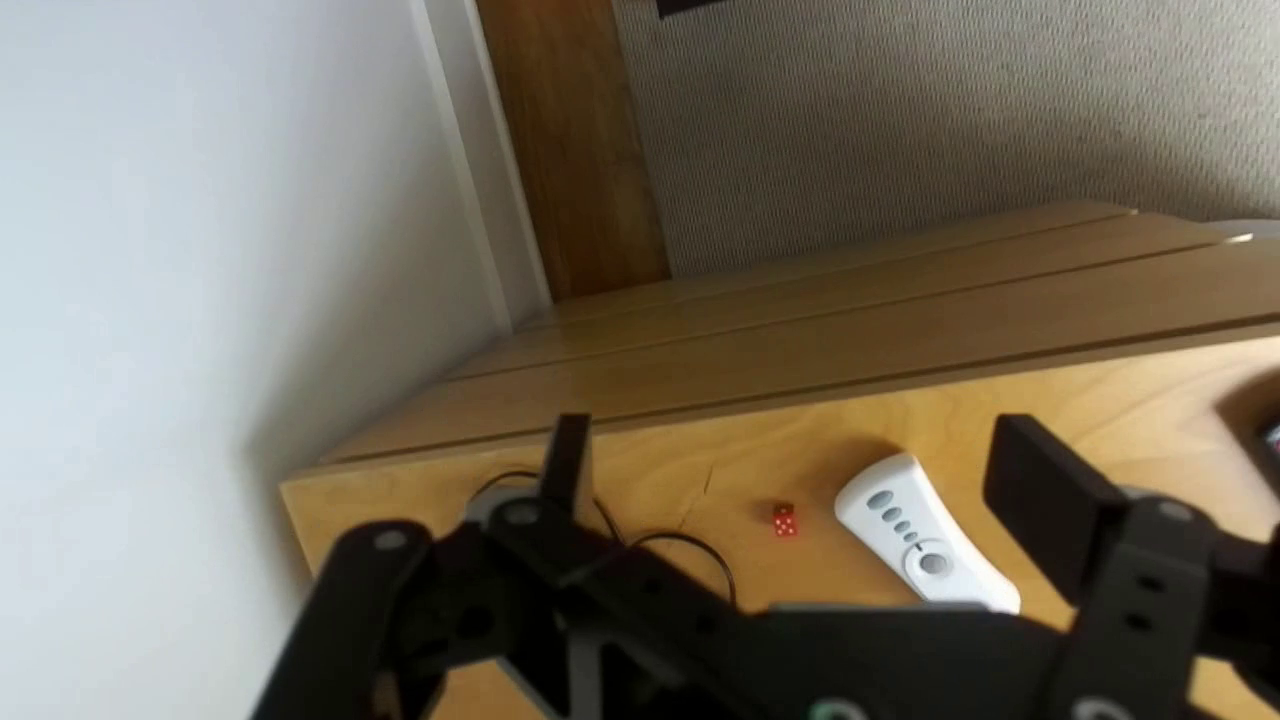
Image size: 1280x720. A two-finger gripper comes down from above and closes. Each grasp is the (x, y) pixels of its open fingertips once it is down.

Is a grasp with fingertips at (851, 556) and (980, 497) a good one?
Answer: Yes

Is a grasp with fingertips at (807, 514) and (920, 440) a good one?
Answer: No

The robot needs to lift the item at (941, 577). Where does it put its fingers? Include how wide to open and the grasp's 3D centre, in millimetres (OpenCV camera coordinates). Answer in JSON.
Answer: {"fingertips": [[876, 563], [974, 512]], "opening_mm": 71, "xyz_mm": [181, 114, 475]}

